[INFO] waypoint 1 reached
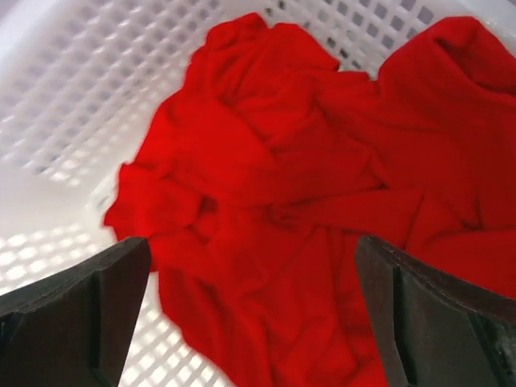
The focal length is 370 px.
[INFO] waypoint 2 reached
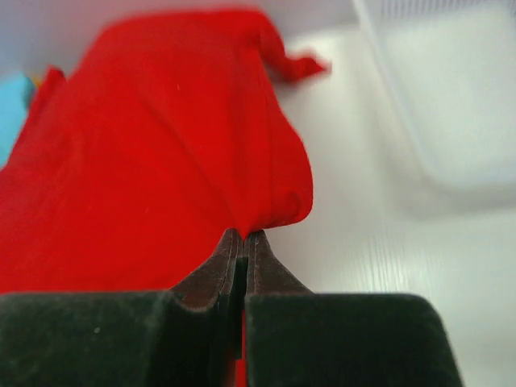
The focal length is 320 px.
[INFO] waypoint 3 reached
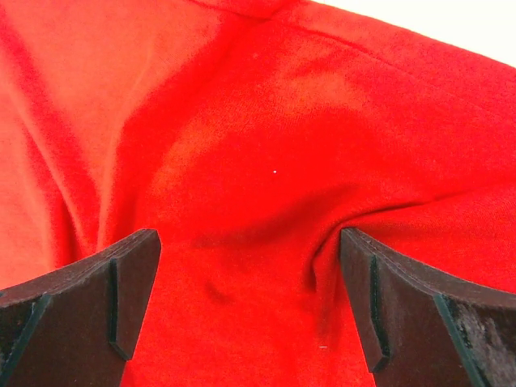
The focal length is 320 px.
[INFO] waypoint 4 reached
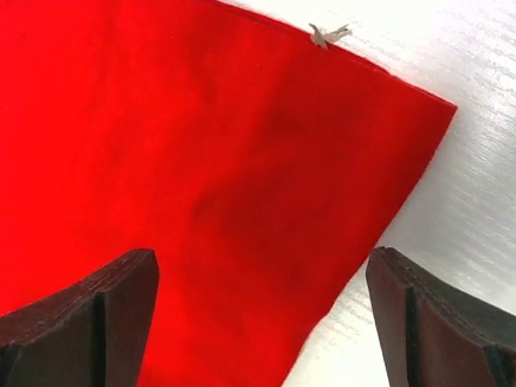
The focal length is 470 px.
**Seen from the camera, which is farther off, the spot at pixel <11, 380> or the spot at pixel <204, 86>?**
the spot at pixel <204, 86>

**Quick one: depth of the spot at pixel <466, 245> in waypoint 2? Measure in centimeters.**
38.5 centimeters

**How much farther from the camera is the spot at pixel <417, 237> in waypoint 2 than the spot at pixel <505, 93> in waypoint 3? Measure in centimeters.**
26.7 centimeters

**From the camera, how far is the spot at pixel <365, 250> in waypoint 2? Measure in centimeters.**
41.2 centimeters

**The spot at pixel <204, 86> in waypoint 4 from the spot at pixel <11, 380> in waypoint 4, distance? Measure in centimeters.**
11.4 centimeters

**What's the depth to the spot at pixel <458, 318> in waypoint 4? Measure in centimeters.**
8.5 centimeters

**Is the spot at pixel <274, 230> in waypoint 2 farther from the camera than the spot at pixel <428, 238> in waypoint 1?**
yes

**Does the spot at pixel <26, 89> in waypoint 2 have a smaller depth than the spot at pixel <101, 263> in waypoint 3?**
no

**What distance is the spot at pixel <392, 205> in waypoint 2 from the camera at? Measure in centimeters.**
42.5 centimeters

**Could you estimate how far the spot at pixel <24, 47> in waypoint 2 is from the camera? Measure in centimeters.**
54.7 centimeters

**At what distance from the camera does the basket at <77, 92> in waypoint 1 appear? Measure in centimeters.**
23.3 centimeters

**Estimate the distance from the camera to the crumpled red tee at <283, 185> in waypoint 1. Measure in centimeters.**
23.4 centimeters

